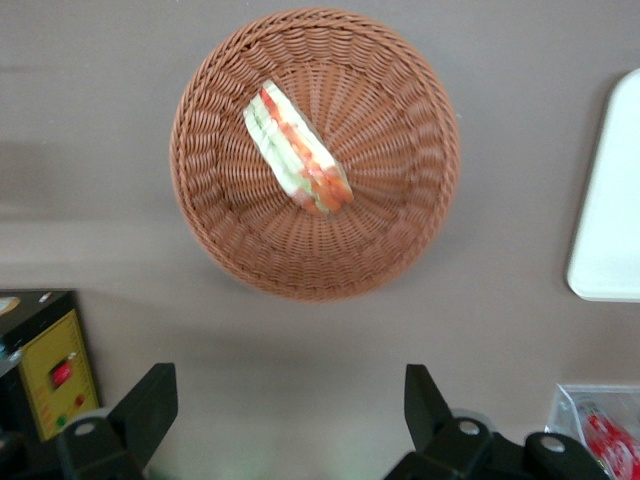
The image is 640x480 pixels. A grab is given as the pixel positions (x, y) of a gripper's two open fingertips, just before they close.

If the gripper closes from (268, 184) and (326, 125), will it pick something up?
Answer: Yes

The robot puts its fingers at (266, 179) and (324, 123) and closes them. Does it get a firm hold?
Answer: Yes

